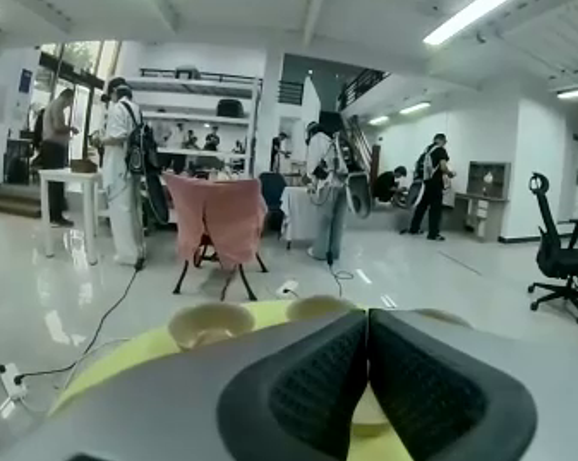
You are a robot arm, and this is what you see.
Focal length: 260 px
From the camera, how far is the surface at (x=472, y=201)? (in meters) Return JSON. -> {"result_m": 3.7}
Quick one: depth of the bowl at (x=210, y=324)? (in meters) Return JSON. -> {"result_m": 0.4}
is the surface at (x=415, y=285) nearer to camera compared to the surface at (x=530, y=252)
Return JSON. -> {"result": true}
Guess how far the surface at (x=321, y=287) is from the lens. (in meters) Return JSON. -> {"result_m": 2.2}
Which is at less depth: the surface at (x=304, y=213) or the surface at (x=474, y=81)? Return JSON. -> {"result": "surface at (x=304, y=213)"}
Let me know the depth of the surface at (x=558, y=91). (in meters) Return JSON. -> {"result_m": 2.4}
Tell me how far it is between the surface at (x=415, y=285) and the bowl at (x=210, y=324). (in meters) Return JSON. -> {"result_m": 2.2}
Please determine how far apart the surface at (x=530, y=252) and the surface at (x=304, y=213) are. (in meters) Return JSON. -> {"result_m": 3.3}
